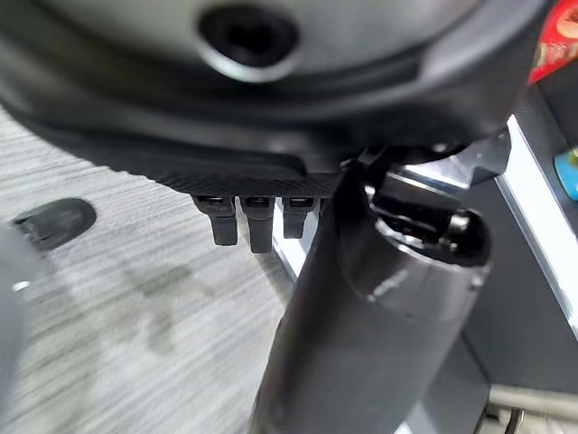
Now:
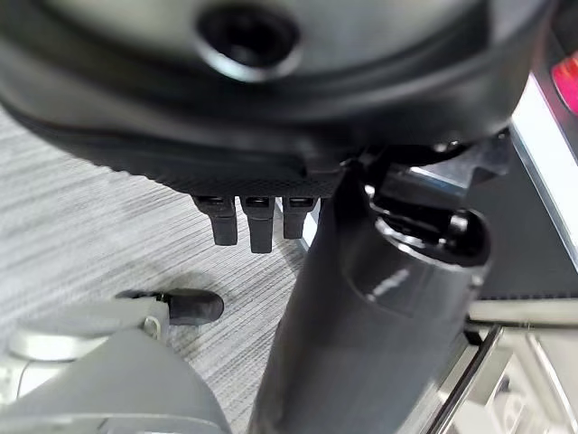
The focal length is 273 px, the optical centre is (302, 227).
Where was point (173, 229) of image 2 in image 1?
[193, 329]
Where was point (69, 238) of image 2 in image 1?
[88, 353]
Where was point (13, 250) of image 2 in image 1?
[29, 372]
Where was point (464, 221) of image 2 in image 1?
on the gripper
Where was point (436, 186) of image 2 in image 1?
on the gripper
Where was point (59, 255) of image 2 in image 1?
[77, 373]
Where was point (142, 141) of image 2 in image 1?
on the gripper
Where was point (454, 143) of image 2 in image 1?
on the gripper
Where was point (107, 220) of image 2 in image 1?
[127, 328]
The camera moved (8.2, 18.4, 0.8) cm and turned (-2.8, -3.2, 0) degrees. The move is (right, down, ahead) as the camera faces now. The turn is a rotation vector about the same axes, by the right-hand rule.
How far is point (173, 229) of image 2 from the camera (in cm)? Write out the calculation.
Match in image 1: (193, 329)
Lens distortion: small
With the camera's turn undone = (193, 329) rotated by (2.8, 3.2, 0) degrees = (212, 312)
Shift in y = 312 - 229 = 83 px
Pixels from centre = 312 - 227 = 85 px
Depth = (focal length * move down - pixels from centre * move ahead) / shift = (273 * 18.4 - 85 * 0.8) / 83 = (5023.2 - 68) / 83 = 4955.2 / 83 = 59.7 cm
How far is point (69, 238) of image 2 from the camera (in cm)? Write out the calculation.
Match in image 1: (88, 353)
Lens distortion: small
With the camera's turn undone = (88, 353) rotated by (2.8, 3.2, 0) degrees = (116, 333)
Shift in y = 333 - 238 = 95 px
Pixels from centre = 333 - 227 = 106 px
Depth = (focal length * move down - pixels from centre * move ahead) / shift = (273 * 18.4 - 106 * 0.8) / 95 = (5023.2 - 84.8) / 95 = 4938.4 / 95 = 52.0 cm
